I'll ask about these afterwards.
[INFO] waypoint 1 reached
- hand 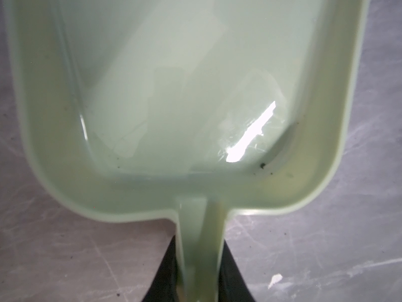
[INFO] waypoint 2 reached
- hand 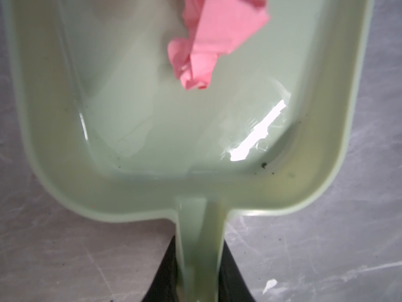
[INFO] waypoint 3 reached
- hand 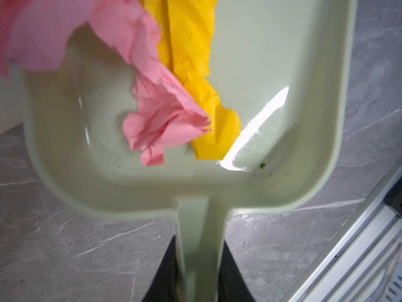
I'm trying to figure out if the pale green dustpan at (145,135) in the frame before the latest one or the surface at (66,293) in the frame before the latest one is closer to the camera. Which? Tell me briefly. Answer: the pale green dustpan at (145,135) in the frame before the latest one
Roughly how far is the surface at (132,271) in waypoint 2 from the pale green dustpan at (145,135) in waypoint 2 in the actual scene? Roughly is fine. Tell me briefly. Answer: Approximately 84 mm.
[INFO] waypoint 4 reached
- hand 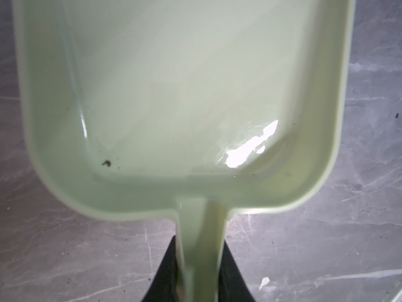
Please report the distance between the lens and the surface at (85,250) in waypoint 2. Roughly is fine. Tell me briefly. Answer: Approximately 100 mm.
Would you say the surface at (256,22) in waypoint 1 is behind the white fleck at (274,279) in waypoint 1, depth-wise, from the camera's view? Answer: No
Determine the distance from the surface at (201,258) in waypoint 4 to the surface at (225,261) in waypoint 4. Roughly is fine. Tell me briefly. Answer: ~13 mm
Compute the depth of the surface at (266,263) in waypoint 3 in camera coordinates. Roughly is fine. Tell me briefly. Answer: About 257 mm from the camera.
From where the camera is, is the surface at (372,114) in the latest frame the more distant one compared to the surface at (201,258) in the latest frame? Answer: Yes
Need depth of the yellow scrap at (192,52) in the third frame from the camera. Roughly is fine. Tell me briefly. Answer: About 73 mm from the camera.
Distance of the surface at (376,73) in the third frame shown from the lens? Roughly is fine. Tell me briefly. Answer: It's 232 mm away.
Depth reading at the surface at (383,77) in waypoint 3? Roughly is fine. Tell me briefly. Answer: Looks like 232 mm.
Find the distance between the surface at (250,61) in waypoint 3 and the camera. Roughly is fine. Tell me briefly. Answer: Roughly 90 mm.
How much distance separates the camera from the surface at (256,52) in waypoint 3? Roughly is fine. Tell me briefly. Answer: Maybe 89 mm.
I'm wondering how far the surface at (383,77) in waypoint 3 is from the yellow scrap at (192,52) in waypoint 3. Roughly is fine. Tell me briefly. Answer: roughly 303 mm
